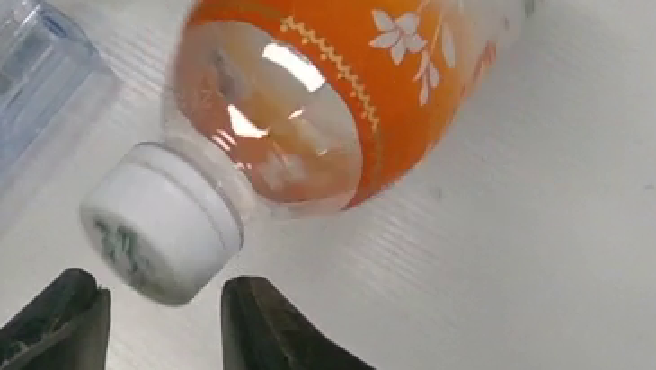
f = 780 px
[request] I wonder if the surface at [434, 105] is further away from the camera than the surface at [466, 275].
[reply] Nope
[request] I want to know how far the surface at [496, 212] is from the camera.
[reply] About 378mm
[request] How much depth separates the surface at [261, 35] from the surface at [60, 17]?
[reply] About 187mm
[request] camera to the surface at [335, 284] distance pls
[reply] About 371mm
